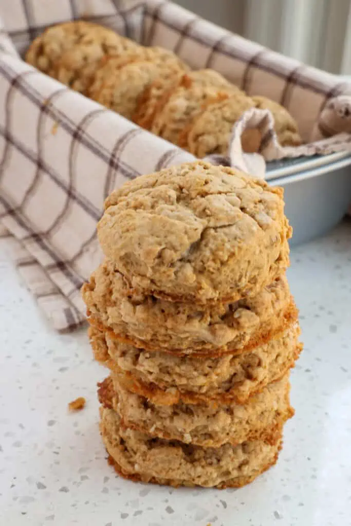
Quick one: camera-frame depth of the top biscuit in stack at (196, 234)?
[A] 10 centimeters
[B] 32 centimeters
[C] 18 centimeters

B

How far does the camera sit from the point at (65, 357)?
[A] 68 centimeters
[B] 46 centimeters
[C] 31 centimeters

B

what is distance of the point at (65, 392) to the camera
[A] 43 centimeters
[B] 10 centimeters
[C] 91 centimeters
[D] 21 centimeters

A

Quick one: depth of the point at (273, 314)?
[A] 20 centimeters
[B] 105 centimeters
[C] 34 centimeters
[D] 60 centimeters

C

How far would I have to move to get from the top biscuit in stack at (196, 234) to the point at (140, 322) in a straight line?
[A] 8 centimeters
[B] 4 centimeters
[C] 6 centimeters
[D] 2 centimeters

B

